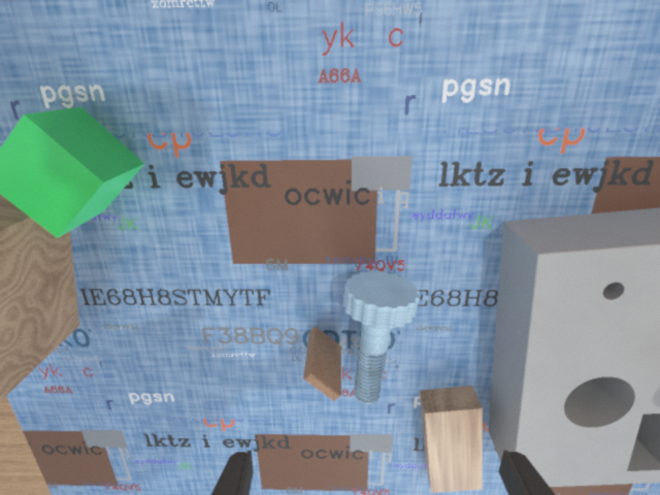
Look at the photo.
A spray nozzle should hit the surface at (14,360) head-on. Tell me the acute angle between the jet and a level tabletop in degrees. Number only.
0
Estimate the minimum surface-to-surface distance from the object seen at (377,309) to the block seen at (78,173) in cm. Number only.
14.8
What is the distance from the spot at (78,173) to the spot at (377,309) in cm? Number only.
18.0
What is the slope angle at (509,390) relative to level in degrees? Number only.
90
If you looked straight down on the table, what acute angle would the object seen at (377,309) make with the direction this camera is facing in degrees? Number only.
0
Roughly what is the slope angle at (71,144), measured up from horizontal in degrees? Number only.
90
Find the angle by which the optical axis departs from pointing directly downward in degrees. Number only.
24
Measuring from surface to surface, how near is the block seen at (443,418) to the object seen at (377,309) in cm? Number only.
3.9
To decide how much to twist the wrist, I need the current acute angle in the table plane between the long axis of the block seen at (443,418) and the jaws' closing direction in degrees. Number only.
81
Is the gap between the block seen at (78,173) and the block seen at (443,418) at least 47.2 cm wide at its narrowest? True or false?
False.
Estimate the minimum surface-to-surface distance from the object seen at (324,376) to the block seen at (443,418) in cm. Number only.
7.7
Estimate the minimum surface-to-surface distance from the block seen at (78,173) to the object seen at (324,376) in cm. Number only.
16.2
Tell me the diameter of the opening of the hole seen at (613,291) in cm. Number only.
1.1
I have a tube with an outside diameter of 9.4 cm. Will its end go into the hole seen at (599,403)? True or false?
False.
